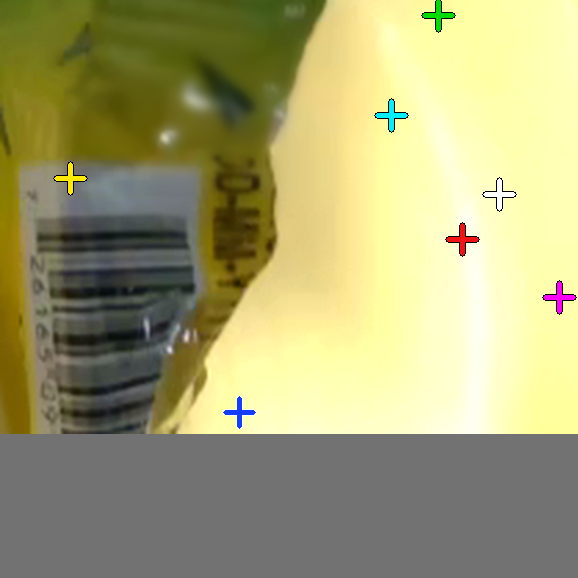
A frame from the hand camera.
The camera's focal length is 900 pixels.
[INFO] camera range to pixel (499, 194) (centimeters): 12.0
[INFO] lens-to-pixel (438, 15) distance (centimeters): 11.4
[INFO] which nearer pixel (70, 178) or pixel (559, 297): pixel (70, 178)
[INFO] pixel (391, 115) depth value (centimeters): 11.6
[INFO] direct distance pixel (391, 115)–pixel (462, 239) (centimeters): 1.9
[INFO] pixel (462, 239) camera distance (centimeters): 12.2
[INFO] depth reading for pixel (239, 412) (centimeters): 11.7
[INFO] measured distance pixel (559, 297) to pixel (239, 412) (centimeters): 4.3
